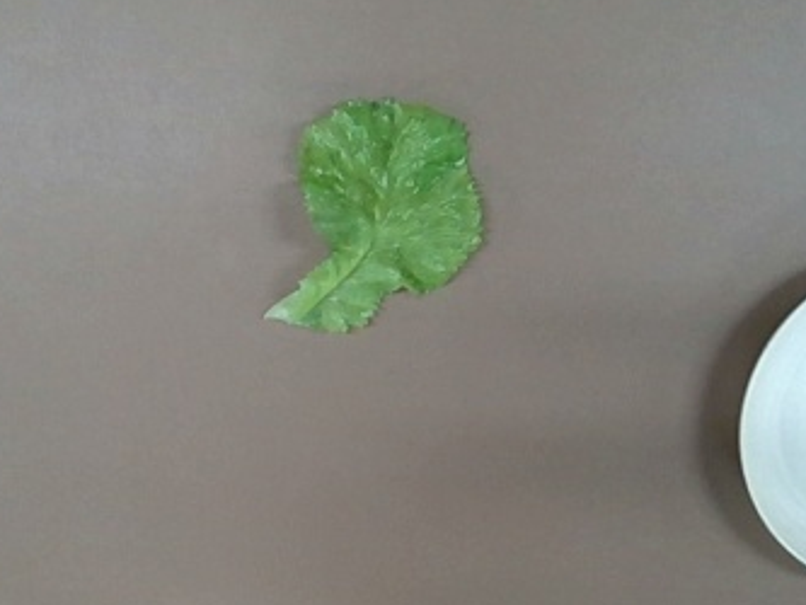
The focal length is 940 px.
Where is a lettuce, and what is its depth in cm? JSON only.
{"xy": [390, 189], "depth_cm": 59.8}
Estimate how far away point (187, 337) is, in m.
0.629
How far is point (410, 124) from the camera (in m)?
0.592
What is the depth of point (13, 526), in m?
0.658
